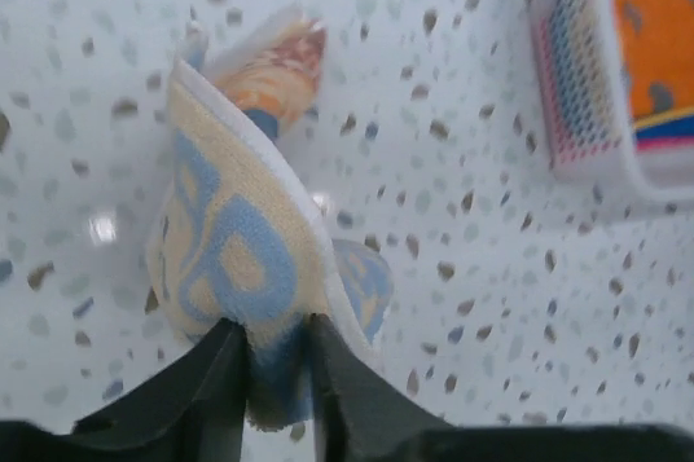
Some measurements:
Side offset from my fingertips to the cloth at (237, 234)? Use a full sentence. For the fingers to line up with the cloth at (237, 234), the hand should shift 10mm to the left.
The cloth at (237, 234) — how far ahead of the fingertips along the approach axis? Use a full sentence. Along the gripper's pointing direction, the cloth at (237, 234) lies ahead of the fingertips by 7mm.
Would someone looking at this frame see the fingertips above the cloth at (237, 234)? No.
